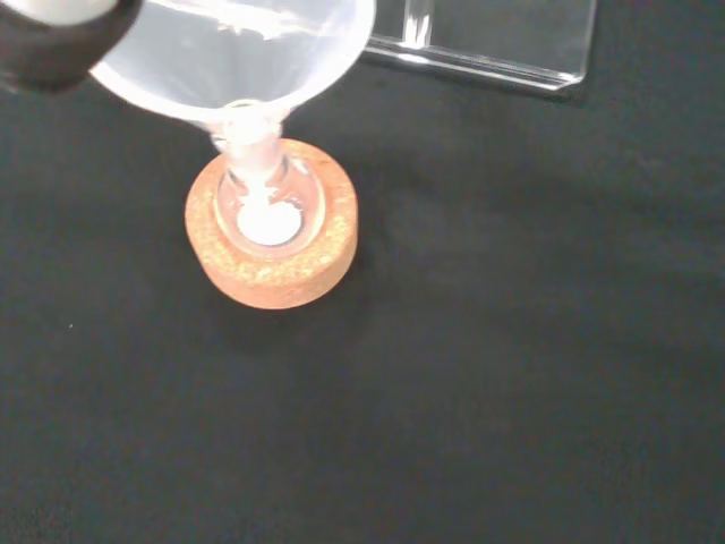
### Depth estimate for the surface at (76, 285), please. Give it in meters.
about 0.333 meters

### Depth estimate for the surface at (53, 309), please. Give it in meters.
about 0.327 meters

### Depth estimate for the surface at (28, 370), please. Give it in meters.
about 0.315 meters

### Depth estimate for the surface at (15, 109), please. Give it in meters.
about 0.373 meters

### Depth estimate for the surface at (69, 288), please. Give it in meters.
about 0.332 meters

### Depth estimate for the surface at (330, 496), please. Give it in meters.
about 0.296 meters

